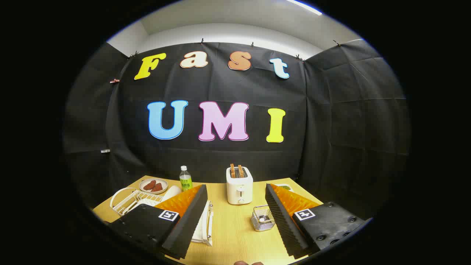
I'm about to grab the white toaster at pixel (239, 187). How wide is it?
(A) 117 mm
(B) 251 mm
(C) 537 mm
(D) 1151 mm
A
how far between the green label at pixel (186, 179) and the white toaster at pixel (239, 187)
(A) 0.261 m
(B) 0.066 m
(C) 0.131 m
A
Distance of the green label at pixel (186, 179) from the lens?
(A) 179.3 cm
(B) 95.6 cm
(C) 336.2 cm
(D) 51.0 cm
D
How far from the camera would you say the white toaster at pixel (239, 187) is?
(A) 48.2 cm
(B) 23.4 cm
A
